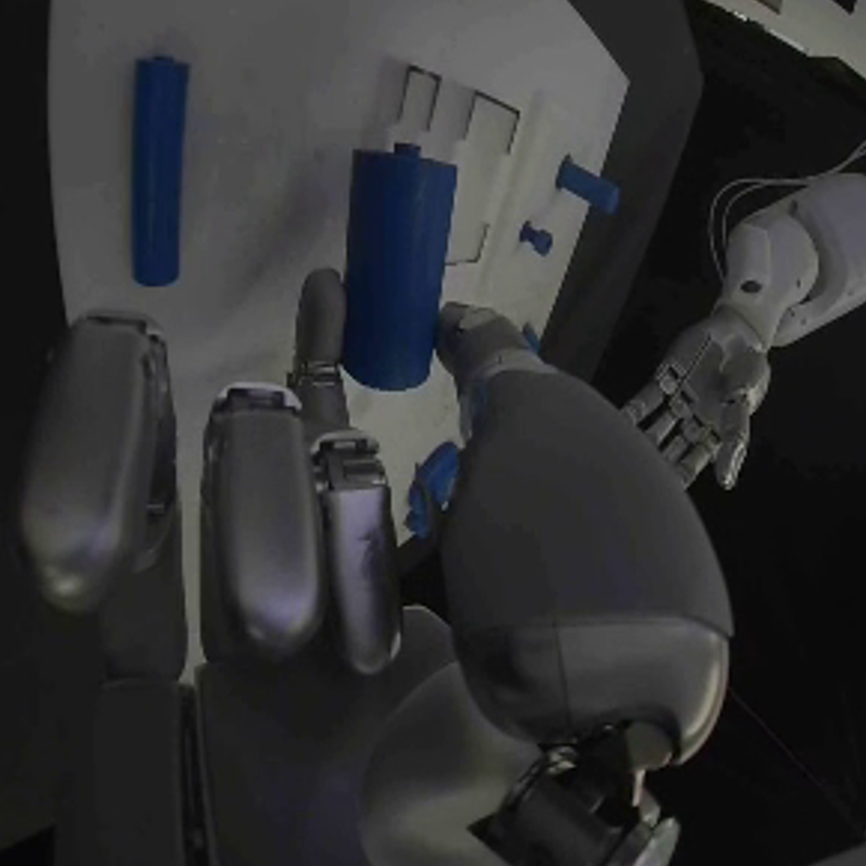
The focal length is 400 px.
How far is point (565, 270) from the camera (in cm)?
35.8
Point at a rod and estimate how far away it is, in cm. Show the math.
Pixel: (156, 162)
Edges: (154, 285), (161, 58)
Apparent size = √((161 − 154)² + (285 − 58)²) = 227 px
Real size ≈ 5.0 cm
Depth = focal length × real size / apparent size = 400 × 5.0 / 227 = 8.8 cm
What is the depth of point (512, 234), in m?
0.248
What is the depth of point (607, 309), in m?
0.566
